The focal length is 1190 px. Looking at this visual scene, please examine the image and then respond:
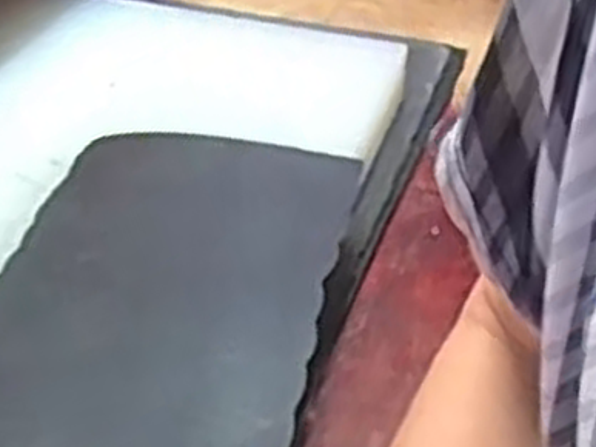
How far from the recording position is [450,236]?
749 mm

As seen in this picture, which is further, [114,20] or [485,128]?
[114,20]

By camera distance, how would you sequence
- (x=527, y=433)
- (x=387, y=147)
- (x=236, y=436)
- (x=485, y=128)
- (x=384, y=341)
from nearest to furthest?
1. (x=485, y=128)
2. (x=527, y=433)
3. (x=236, y=436)
4. (x=384, y=341)
5. (x=387, y=147)

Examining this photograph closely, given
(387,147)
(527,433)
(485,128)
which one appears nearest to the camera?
(485,128)

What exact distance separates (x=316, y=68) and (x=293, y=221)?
10.13 inches

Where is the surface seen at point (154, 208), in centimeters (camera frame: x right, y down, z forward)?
(-7.8, -0.8, 65.5)

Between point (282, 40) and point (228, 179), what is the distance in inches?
9.31

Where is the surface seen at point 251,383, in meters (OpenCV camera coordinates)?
(-0.021, 0.072, 0.539)

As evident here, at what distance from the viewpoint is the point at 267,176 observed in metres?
0.686

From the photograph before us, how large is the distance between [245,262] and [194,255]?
0.090ft

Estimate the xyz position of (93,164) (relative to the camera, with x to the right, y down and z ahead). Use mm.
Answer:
(-117, -34, 687)

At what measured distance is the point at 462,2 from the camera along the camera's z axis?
1082 millimetres

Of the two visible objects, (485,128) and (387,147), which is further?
(387,147)

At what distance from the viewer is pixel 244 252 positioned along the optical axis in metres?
0.632

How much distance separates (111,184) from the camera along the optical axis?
0.673 m

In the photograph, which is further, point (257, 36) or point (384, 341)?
point (257, 36)

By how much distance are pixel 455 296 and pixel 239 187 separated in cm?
14.2

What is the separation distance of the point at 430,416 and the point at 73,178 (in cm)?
33.6

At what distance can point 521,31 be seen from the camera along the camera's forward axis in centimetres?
31.4

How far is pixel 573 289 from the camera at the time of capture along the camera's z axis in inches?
11.72

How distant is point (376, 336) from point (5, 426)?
0.741ft

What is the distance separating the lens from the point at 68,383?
541 mm

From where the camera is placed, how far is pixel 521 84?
320 mm
